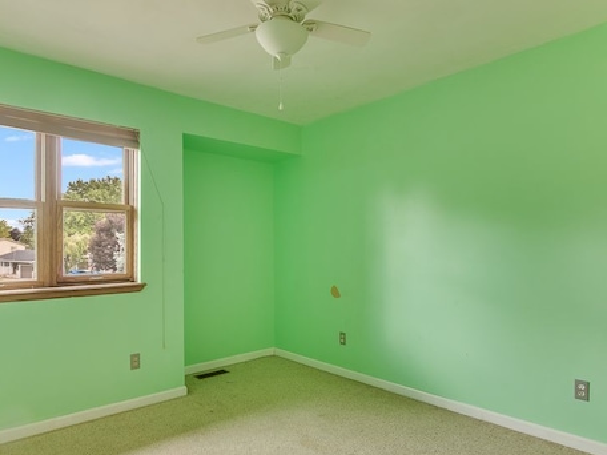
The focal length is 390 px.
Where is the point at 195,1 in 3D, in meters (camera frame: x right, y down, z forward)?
(-0.58, -1.19, 2.10)

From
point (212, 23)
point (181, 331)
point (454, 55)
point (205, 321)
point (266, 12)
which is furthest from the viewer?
point (205, 321)

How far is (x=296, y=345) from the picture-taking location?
169 inches

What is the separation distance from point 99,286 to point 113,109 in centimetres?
135

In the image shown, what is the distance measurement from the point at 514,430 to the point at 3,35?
13.6 feet

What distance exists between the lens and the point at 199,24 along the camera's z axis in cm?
231

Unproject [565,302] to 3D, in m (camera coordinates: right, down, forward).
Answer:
(1.64, 0.48, 2.51)

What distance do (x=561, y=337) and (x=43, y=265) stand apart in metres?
3.50

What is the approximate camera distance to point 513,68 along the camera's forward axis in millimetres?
2783

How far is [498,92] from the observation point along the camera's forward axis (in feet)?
9.35

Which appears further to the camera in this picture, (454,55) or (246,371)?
(246,371)

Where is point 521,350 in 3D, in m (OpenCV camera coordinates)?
(1.46, 0.83, 2.67)

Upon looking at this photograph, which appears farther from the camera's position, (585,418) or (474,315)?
(474,315)

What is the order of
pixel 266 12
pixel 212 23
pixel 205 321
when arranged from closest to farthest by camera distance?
pixel 266 12 → pixel 212 23 → pixel 205 321

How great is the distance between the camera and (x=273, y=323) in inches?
179

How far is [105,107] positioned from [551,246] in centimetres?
327

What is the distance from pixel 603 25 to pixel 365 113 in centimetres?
175

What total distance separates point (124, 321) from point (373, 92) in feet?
9.10

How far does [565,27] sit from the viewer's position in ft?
8.07

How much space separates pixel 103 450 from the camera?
2325 mm

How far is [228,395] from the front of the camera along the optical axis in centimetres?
323

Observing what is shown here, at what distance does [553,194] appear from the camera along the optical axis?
2590mm
